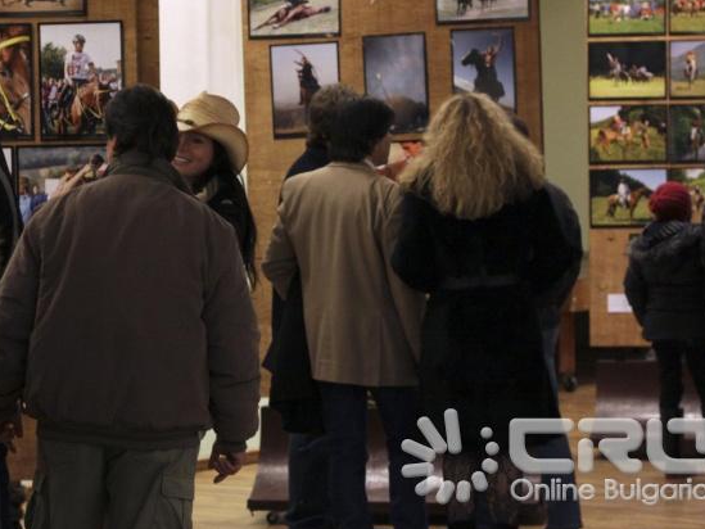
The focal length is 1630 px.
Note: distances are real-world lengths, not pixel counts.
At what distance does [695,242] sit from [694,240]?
0.01 metres

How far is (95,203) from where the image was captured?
4.29 meters

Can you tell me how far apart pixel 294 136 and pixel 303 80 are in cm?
34

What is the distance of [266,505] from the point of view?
7489 millimetres

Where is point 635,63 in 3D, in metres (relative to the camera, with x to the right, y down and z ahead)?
(2.04, -1.45, 11.72)

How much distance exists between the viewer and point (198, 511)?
25.7 ft

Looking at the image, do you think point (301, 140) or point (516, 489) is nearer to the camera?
point (516, 489)

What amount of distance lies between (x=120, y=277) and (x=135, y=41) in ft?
11.7

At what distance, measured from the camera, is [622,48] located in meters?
11.7

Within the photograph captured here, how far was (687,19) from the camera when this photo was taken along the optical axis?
11672 mm

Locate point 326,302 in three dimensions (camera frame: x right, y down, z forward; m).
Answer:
(-0.09, 0.14, 5.94)

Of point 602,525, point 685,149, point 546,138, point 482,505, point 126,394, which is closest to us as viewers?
point 126,394

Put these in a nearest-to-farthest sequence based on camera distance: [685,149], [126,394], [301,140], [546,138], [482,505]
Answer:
[126,394], [482,505], [301,140], [685,149], [546,138]

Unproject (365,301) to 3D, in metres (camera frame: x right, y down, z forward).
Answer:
(0.05, 0.13, 5.90)

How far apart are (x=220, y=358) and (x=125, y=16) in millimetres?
3607

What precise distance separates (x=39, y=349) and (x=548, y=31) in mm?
11641

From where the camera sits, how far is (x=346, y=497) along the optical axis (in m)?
6.00

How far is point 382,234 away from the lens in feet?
19.4

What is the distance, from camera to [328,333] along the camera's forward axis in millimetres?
5926

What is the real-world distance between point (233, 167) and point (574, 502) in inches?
81.8

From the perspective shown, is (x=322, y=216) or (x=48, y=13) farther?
(x=48, y=13)

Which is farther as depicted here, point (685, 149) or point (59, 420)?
point (685, 149)

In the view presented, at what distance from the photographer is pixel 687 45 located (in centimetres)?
1168
